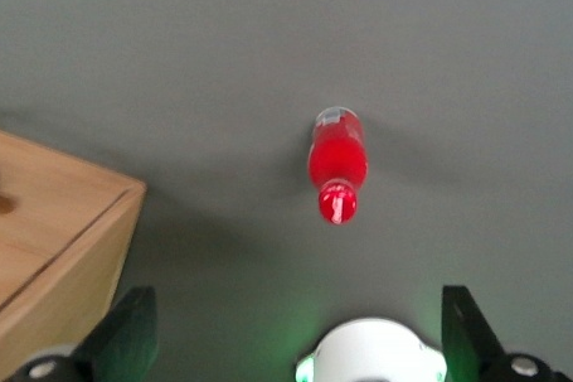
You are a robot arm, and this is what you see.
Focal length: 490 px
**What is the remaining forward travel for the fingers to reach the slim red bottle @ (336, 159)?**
0.231 metres

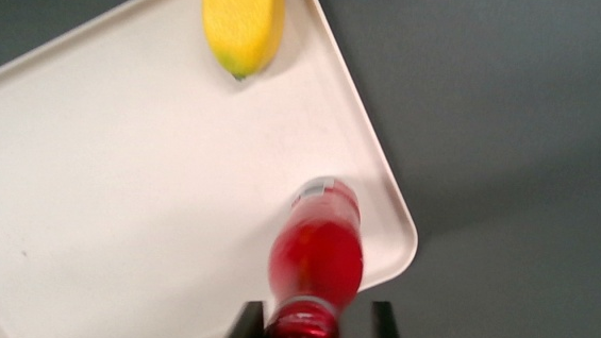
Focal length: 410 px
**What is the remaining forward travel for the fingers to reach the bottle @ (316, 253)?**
0.038 metres

